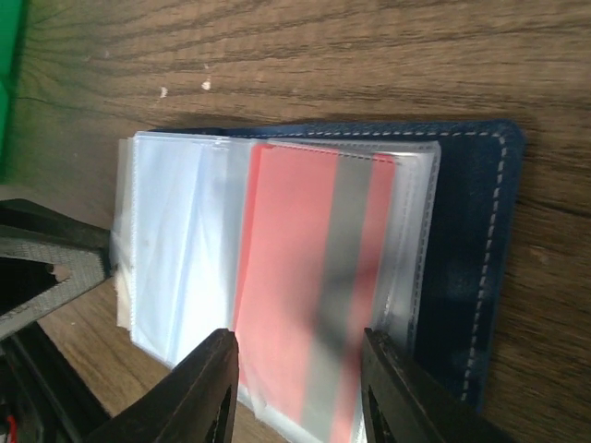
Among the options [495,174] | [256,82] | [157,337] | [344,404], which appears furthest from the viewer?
[157,337]

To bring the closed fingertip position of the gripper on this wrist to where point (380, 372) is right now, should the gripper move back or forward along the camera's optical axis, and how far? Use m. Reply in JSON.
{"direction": "back", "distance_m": 0.021}

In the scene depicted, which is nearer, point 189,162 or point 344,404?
point 344,404

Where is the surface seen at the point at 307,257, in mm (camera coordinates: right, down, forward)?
(4, 11, 111)

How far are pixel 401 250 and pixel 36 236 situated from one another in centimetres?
15.3

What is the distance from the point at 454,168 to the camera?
0.295 feet

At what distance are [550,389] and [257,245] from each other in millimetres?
87

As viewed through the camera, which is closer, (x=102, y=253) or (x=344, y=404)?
(x=344, y=404)

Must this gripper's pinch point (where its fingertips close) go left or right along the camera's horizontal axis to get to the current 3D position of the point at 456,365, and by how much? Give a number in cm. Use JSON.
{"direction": "right", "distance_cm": 4.0}

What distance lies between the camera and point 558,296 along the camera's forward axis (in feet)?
0.26

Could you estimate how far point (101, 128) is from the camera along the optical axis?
0.712 ft

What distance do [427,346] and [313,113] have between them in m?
0.08

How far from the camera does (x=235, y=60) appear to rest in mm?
140

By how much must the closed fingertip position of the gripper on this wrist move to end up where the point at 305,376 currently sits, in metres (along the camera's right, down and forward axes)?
(0.002, 0.015, 0.019)

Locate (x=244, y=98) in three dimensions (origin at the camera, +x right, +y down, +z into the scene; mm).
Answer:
(-19, -47, 138)

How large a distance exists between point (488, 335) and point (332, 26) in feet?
0.32

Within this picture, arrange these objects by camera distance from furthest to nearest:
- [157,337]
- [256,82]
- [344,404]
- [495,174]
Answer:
[157,337]
[256,82]
[344,404]
[495,174]

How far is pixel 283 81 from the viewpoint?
0.12 m

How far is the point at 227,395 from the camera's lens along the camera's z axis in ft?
0.28

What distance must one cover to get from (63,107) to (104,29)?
0.08 m

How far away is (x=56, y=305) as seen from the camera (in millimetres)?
159

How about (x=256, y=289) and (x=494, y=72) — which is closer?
(x=494, y=72)

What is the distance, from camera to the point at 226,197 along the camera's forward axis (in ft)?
0.44

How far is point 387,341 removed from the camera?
0.08 meters

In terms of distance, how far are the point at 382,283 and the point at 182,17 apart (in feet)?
0.48

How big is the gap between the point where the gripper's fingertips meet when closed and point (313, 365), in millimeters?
20

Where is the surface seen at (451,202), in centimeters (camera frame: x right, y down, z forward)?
(4.0, -0.5, 9.1)
